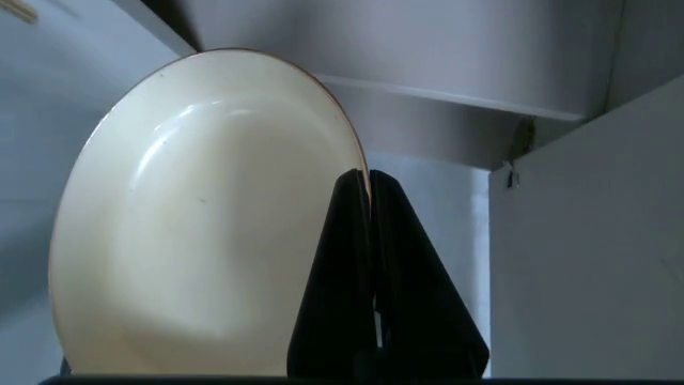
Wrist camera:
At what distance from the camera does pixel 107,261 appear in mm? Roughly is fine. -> 173mm
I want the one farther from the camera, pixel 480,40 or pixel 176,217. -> pixel 480,40
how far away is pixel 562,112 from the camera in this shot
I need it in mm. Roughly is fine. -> 320mm
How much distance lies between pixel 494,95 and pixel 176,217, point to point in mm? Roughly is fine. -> 294mm
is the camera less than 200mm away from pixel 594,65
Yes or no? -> no
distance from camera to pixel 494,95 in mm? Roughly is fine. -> 330mm
